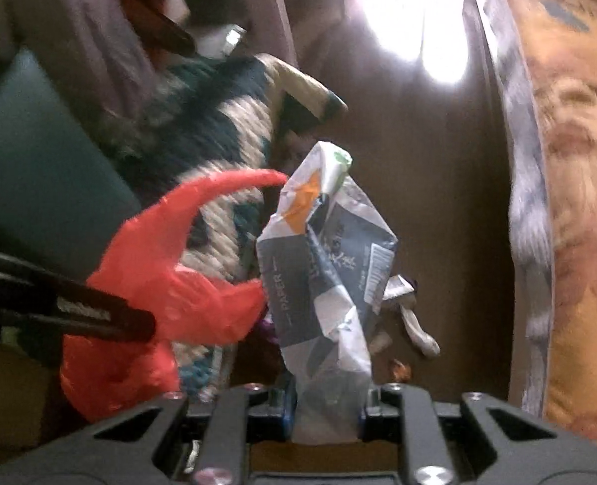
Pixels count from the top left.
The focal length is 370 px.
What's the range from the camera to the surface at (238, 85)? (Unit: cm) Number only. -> 58.9
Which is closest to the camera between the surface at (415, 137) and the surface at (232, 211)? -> surface at (232, 211)
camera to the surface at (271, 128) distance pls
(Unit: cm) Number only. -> 65.0
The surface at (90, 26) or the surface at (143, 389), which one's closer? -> surface at (143, 389)
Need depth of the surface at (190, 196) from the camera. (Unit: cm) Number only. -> 20.3
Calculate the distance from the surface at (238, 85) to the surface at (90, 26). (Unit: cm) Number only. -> 27.4
